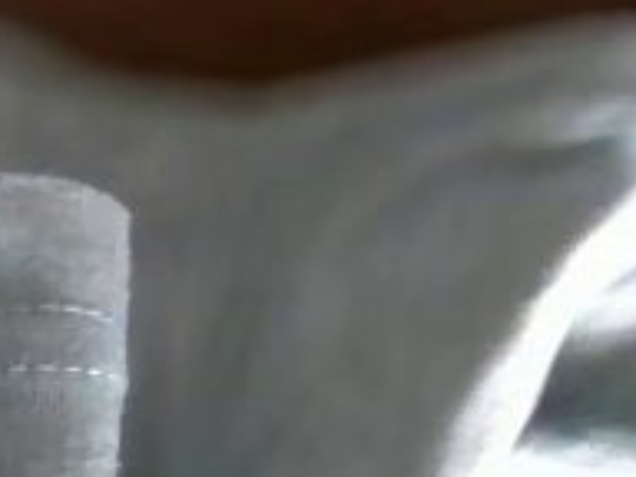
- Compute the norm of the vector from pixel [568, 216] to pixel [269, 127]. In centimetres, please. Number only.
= 6.5
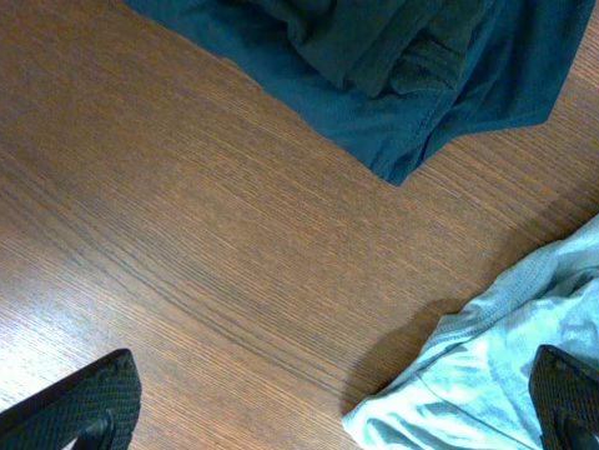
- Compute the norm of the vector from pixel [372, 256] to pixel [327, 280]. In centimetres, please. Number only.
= 3.5
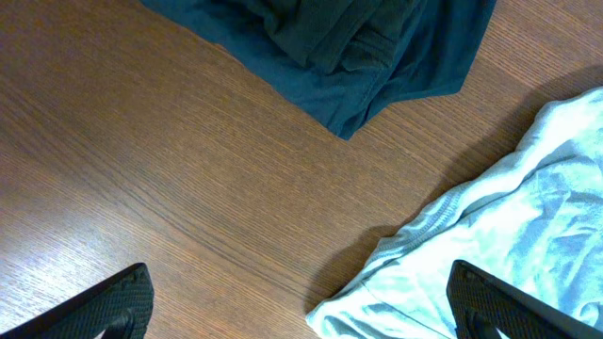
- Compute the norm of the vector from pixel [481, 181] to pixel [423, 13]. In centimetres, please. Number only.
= 14.5
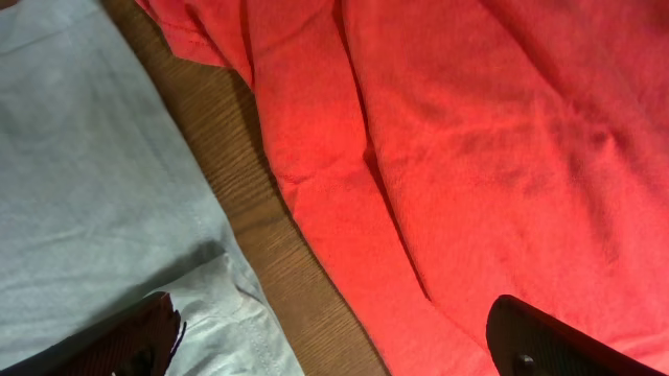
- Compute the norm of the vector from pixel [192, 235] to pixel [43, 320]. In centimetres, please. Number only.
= 9.6
